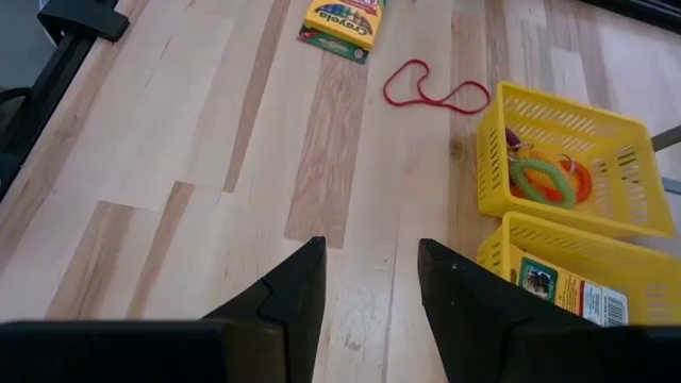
<question>Distance from the end of the fingers to the crayon box at pixel column 341, row 21, please. Answer in m. Leave out the unit.</question>
<answer>0.297</answer>
